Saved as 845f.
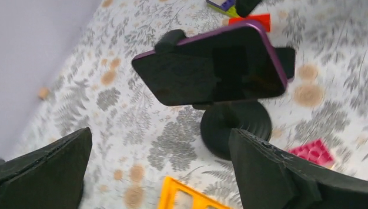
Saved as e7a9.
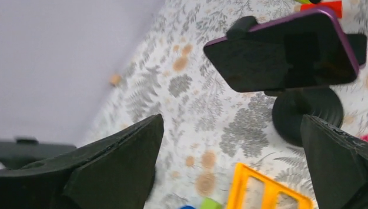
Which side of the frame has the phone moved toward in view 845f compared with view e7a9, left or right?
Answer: left
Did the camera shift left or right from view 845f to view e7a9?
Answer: left
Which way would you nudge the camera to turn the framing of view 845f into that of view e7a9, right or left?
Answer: left
